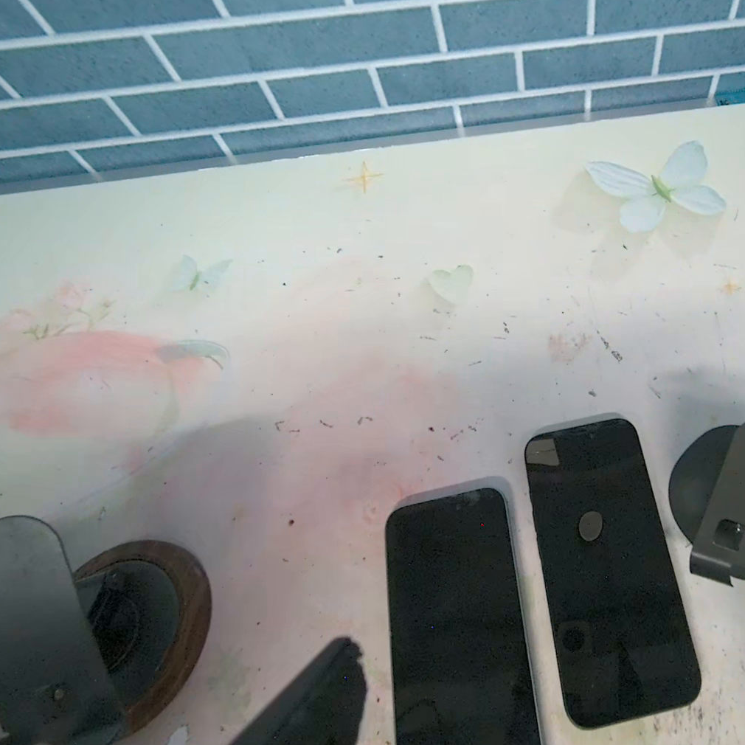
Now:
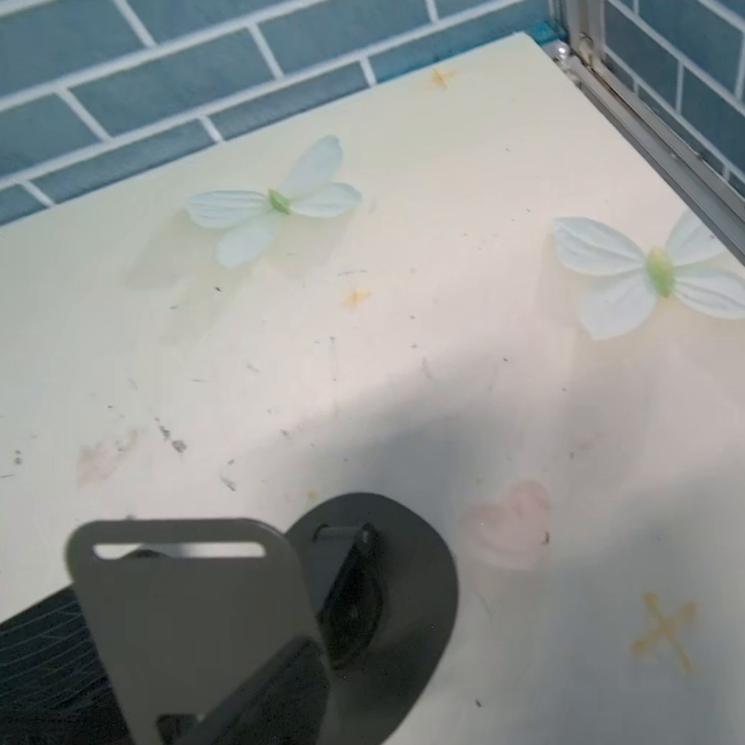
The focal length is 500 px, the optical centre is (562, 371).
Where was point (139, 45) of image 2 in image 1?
[583, 33]
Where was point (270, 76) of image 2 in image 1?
[648, 73]
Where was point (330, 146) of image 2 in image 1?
[695, 151]
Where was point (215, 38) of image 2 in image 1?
[631, 39]
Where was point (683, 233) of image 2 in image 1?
out of view
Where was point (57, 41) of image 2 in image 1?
[537, 20]
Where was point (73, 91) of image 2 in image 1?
[524, 54]
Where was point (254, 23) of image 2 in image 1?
[663, 34]
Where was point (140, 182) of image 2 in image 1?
[546, 135]
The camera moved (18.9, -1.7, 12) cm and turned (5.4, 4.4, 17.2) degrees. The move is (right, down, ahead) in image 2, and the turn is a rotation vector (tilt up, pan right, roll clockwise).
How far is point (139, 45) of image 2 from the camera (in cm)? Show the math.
Same point in image 1: (583, 33)
Lens distortion: small, but non-square pixels can throw off triangulation
Estimated depth ≈ 33.0 cm
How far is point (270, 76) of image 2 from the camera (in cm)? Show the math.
Same point in image 1: (648, 73)
Lens distortion: small, but non-square pixels can throw off triangulation
Estimated depth ≈ 37.4 cm
